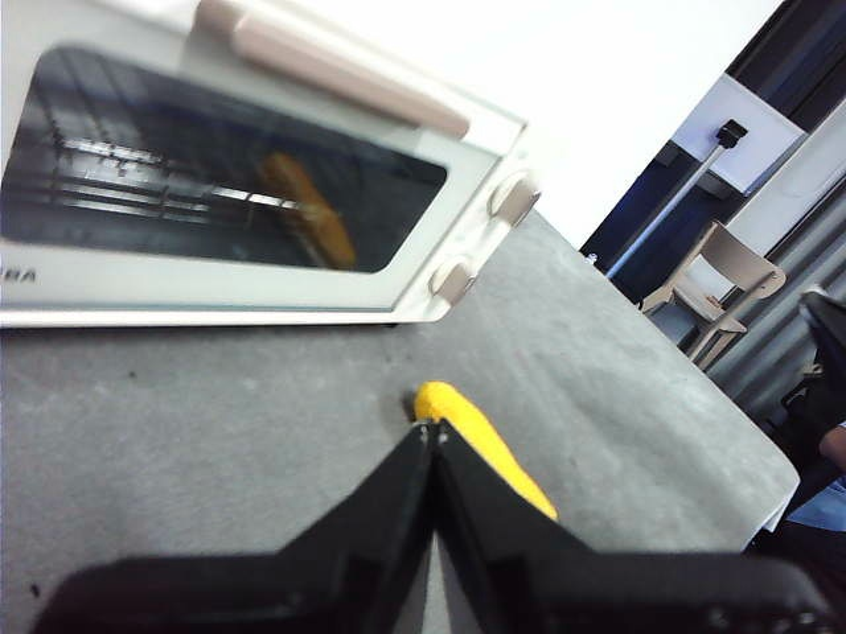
What's the approach-axis offset to the beige handle from the fingertips, in millimetres?
Answer: 128 mm.
Is the gripper more to the left than the beige handle is? (Y/N)
Answer: N.
